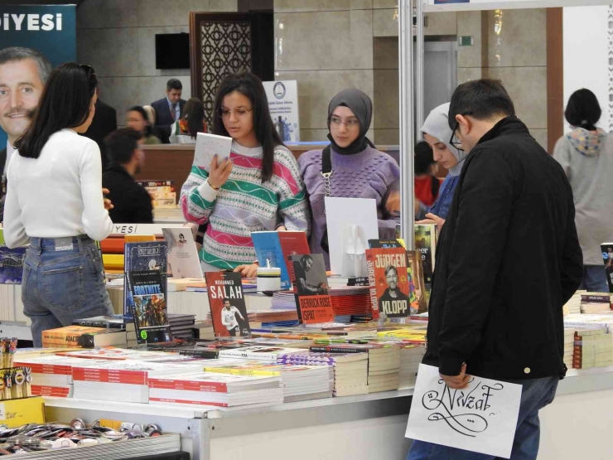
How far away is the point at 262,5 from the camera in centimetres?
2700

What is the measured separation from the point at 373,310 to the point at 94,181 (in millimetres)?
1092

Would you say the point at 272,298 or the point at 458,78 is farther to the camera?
the point at 458,78

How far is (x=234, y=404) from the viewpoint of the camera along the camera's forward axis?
428cm

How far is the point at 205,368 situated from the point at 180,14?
24.2m

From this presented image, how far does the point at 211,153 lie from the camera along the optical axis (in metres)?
7.68

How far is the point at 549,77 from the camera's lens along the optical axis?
13466mm

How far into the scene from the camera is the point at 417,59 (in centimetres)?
796

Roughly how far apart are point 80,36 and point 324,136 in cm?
741

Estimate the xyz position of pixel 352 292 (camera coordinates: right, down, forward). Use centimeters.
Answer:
(16, 21, 644)

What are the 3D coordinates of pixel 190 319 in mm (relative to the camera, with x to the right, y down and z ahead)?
(-351, 270, 5737)

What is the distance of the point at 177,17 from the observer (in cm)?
2854

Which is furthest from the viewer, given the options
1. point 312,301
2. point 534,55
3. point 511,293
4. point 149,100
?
point 149,100

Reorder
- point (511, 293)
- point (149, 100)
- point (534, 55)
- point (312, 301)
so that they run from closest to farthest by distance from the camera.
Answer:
point (511, 293)
point (312, 301)
point (534, 55)
point (149, 100)

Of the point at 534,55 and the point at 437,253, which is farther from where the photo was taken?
the point at 534,55

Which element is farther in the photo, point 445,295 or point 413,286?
point 413,286

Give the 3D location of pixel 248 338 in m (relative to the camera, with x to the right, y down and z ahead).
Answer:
(-0.17, 0.32, 5.63)

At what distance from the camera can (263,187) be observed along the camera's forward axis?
7.87 metres

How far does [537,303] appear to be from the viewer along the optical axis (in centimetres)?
456

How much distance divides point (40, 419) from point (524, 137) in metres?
1.37

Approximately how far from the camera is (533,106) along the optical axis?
19157 millimetres

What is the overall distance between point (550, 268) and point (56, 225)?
2.39m

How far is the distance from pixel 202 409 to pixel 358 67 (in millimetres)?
18103
